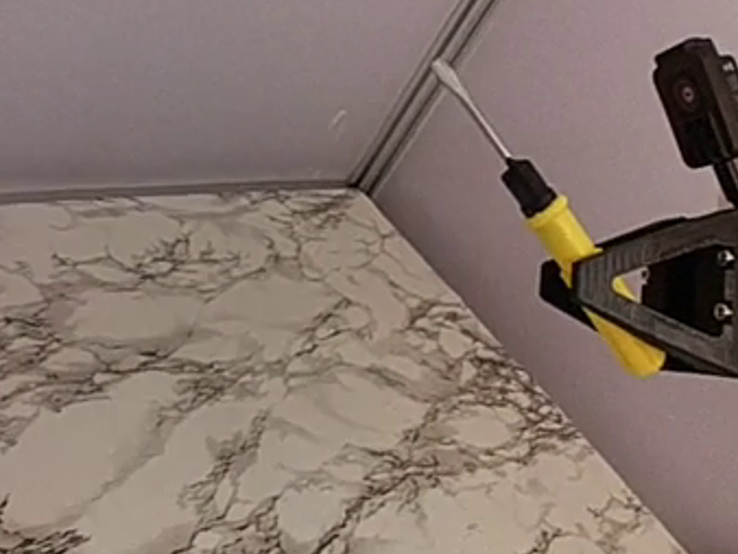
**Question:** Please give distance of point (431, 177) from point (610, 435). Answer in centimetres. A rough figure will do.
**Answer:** 40

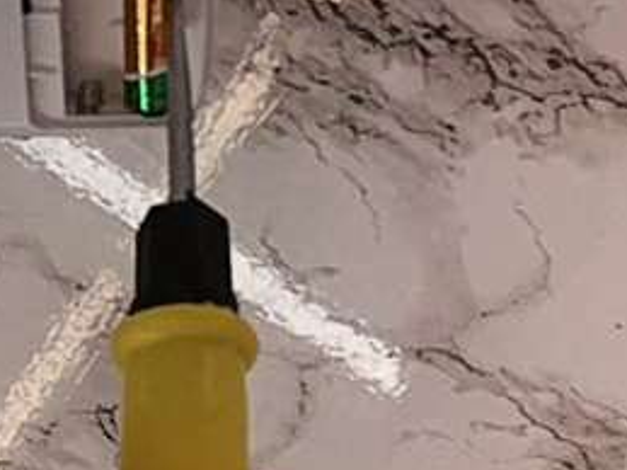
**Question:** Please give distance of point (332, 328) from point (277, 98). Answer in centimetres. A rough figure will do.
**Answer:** 6

